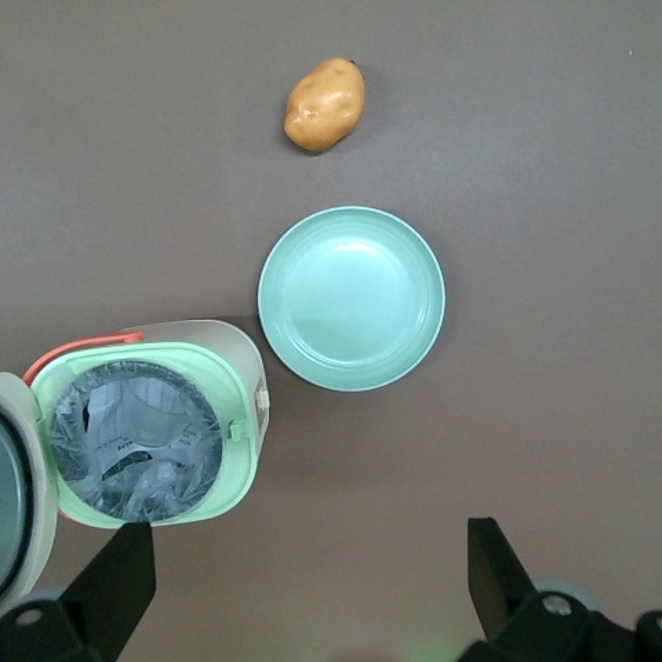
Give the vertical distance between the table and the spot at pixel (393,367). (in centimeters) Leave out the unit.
1.8
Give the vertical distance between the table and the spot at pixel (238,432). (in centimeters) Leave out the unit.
17.0
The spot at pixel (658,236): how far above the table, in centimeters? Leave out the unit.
0.0
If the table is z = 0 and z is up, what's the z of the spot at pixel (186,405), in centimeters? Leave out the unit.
17.4
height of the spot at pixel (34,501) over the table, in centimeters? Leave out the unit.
19.5
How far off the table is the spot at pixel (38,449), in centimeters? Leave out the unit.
18.5
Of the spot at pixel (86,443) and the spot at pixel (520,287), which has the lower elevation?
spot at pixel (520,287)
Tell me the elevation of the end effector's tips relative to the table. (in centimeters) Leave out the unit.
45.0
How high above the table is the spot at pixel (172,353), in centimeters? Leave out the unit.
17.3
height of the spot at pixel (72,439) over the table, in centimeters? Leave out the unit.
17.8
